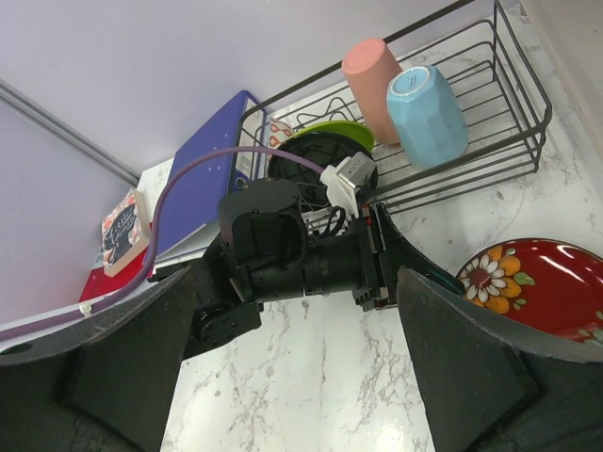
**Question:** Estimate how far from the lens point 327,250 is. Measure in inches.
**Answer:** Roughly 13.3 in.

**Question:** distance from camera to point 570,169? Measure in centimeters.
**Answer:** About 41.0 cm from the camera.

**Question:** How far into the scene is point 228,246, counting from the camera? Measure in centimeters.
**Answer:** The depth is 31.1 cm.

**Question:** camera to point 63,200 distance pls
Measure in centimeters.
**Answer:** I'd estimate 87.1 cm.

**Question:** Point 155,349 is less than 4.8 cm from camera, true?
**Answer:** No.

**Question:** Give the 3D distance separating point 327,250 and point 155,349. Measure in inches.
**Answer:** That's roughly 9.4 in.

